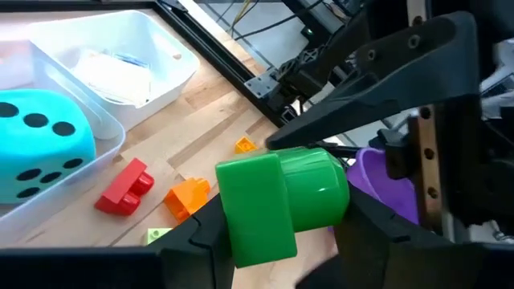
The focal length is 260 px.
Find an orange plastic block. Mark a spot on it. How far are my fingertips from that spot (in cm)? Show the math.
Where the fingertips would meet: pixel (283, 192), depth ≈ 11.0 cm
Orange plastic block: pixel (186, 197), depth ≈ 33.0 cm
Forward = object depth - fingertip depth = 33.0 - 11.0 = 22.0 cm
Right of the fingertips ≈ -10.2 cm
Down from the fingertips ≈ 4.5 cm
Straight-line distance = √(forward² + right² + down²) = √(22.0² + (-10.2)² + 4.5²) = 24.7 cm
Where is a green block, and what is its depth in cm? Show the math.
Pixel: (284, 185)
Edges: (226, 214), (348, 189)
Apparent span = √((348 - 226)² + (214 - 189)²) = 125 px
Physical span ≈ 3.9 cm
Distance from the camera = focal length × physical span / apparent span = 260 × 3.9 / 125 = 8.1 cm
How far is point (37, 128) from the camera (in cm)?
22.3
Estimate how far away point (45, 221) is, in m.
0.258
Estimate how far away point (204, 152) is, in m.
0.432
